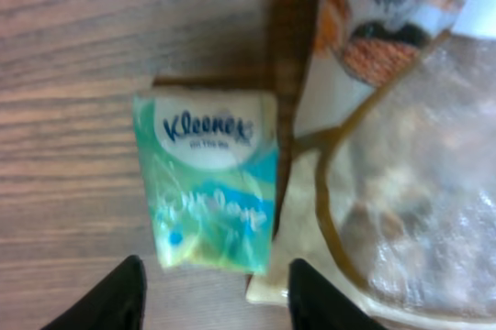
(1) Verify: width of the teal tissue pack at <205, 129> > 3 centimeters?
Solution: yep
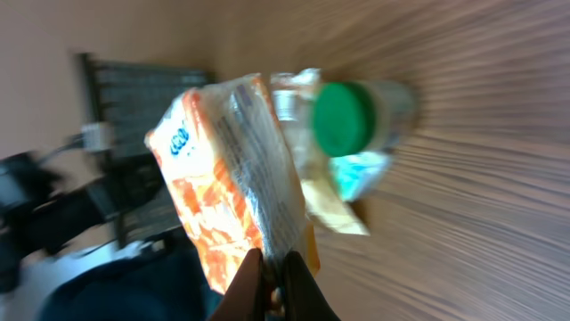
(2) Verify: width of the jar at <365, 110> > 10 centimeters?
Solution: nope
